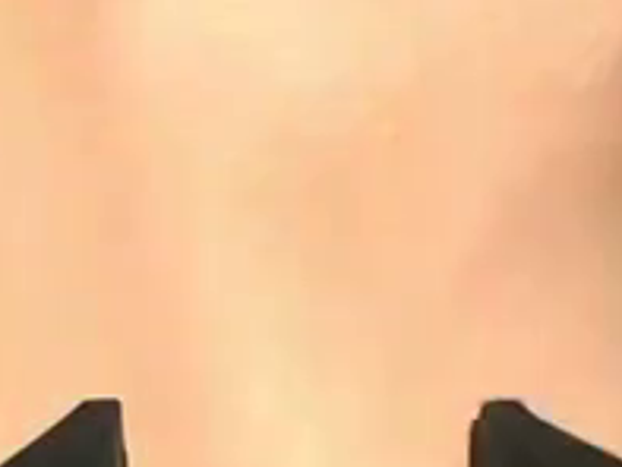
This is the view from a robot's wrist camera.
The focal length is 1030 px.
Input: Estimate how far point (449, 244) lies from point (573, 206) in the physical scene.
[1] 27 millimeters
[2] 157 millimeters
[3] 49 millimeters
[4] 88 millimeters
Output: [3] 49 millimeters
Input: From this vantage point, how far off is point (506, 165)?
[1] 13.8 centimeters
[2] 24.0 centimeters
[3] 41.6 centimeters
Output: [3] 41.6 centimeters
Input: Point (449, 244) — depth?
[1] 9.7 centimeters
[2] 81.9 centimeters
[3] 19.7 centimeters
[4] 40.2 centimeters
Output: [4] 40.2 centimeters
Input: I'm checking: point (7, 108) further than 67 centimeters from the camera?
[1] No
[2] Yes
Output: [1] No
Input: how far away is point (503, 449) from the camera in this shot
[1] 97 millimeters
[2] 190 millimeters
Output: [1] 97 millimeters
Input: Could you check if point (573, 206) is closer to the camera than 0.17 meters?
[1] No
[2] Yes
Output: [1] No
